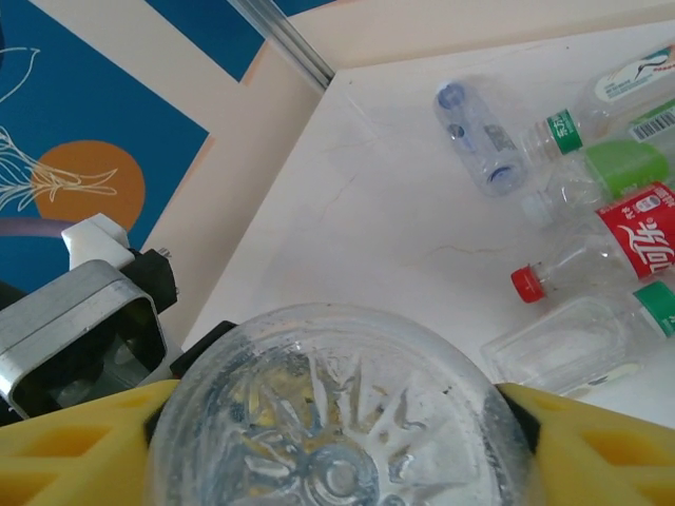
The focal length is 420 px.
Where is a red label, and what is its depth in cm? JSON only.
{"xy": [640, 220], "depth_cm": 29.3}
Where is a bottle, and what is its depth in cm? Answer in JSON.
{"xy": [622, 242], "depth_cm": 29.8}
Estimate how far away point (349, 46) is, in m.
0.72
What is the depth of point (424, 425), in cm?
7.6
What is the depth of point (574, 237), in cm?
33.4
